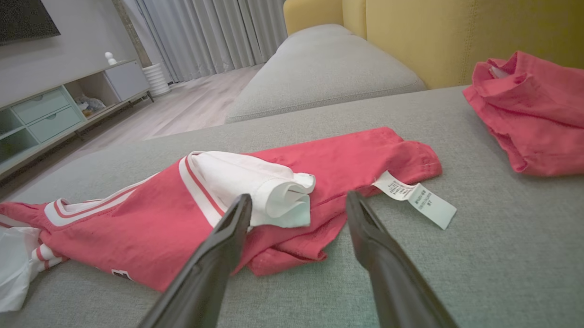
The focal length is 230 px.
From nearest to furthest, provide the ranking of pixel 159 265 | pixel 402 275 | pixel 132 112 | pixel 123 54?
pixel 402 275 → pixel 159 265 → pixel 132 112 → pixel 123 54

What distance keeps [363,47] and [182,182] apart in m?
1.00

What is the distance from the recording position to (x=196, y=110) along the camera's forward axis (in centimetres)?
217.9

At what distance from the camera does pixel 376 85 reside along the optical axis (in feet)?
1.94

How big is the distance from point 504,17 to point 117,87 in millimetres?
3039

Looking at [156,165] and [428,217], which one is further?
[156,165]

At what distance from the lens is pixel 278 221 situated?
167 millimetres

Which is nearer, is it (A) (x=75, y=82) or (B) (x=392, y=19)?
(B) (x=392, y=19)

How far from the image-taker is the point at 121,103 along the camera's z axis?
2.50 metres

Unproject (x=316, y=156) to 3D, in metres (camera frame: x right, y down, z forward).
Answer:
(0.027, -0.008, 0.251)

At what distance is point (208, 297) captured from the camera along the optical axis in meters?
0.06

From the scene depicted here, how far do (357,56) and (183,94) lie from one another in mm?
2667

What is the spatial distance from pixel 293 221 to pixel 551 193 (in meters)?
0.20

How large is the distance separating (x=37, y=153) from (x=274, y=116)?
2.23 meters

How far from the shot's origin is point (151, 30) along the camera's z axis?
141.70 inches

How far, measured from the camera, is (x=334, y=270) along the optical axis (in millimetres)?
157

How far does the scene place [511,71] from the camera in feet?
0.87

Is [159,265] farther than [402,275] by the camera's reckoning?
Yes

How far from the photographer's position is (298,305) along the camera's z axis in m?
0.14

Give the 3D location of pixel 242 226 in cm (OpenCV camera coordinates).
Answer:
(-2.0, 2.5, 9.0)

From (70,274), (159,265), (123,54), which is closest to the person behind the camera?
(159,265)

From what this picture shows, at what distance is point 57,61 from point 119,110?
85.9 centimetres

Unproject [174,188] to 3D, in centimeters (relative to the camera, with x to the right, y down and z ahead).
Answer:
(-10.7, 2.3, 21.3)
